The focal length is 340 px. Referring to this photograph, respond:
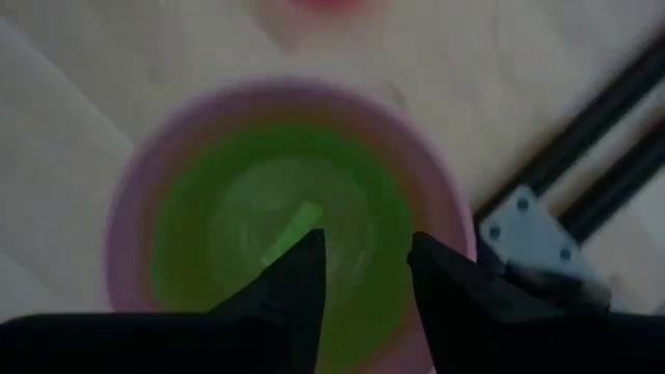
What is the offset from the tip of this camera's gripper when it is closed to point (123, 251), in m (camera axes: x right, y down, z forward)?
(-0.109, 0.011, 0.048)

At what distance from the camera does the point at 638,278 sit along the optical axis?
299mm

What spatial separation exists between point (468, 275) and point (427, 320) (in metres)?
0.025

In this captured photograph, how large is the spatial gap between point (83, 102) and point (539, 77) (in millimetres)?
358

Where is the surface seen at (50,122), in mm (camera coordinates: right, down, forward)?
(-211, -49, 249)

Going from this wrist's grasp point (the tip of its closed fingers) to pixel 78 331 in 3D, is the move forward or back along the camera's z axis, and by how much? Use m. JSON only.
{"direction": "back", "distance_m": 0.073}

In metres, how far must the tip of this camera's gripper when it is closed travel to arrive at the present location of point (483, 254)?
0.181

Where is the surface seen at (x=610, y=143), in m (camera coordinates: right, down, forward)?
(0.232, -0.038, 0.283)

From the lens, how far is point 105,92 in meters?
0.250

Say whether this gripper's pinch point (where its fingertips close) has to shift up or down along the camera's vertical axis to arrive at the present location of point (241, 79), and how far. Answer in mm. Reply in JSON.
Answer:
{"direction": "up", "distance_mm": 101}

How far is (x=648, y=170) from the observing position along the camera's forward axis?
0.906 feet

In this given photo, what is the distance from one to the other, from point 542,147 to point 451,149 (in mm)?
79

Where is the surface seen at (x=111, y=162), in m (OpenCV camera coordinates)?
(-0.170, -0.020, 0.255)

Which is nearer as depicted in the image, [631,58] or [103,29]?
[103,29]

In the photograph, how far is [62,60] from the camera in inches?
9.68

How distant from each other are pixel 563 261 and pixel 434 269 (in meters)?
0.246

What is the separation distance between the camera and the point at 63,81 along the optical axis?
0.247m

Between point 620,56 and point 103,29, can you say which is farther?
point 620,56

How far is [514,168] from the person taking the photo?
0.282 meters

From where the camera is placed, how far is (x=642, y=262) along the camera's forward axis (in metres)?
0.298

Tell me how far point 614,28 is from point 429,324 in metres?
0.326

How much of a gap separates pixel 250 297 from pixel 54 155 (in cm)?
27.2

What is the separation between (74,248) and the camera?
0.850 ft

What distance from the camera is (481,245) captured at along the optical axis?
257 mm
